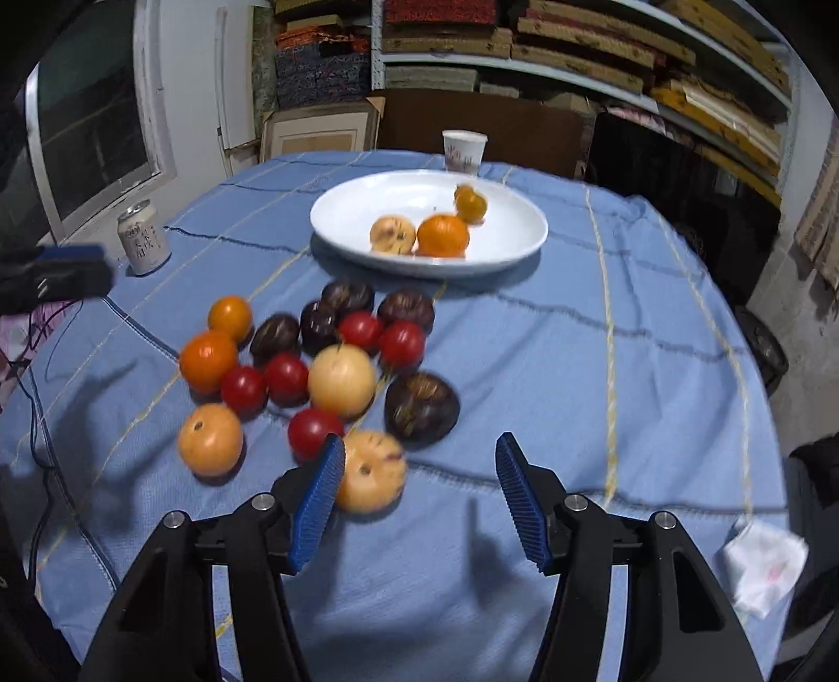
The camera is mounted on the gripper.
If I tell a helper to swap the dark purple-brown fruit located at (420, 406) with the orange located at (211, 353), in which direction would they carry the orange located at (211, 353) across the image, left or right?
Answer:
Right.
On the horizontal interval spanning the centers of the orange located at (211, 353) and the dark purple-brown fruit located at (420, 406), which end, left or right, is the orange located at (211, 353) at?
Answer:
Left.
